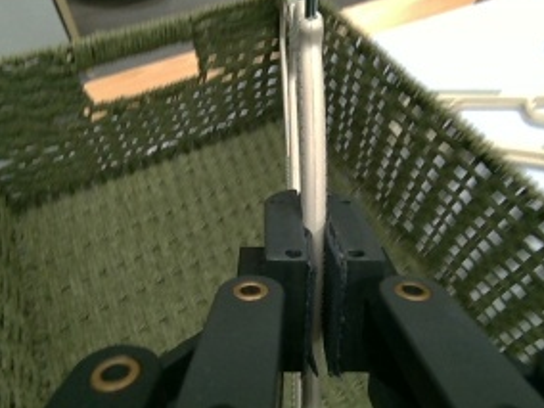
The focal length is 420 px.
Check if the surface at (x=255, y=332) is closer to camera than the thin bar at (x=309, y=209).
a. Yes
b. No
a

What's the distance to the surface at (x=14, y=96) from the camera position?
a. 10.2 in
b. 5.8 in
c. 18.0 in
a

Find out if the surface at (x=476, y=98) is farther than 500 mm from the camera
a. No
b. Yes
a

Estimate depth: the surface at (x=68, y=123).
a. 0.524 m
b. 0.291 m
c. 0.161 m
b

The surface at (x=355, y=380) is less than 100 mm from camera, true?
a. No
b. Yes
a

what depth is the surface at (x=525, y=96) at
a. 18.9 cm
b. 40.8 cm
b

